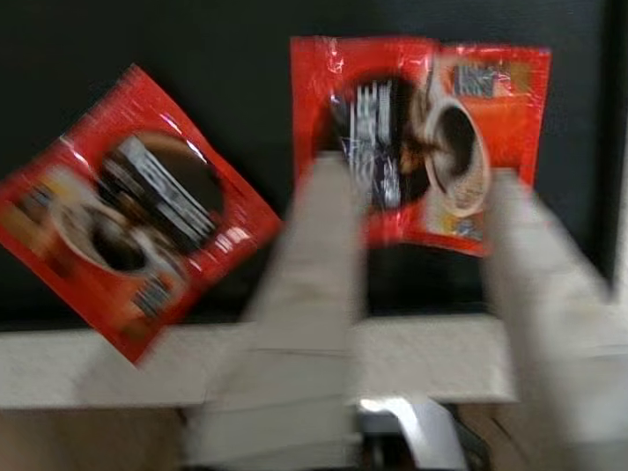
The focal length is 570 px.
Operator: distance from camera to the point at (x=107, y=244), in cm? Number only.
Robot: 17.7
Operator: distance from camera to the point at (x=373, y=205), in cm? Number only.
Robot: 16.7
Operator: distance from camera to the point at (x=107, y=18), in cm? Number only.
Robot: 17.3
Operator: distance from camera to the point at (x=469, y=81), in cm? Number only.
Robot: 15.0
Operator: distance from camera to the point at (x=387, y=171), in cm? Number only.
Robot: 16.2
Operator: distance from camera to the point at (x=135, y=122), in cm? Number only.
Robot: 17.4
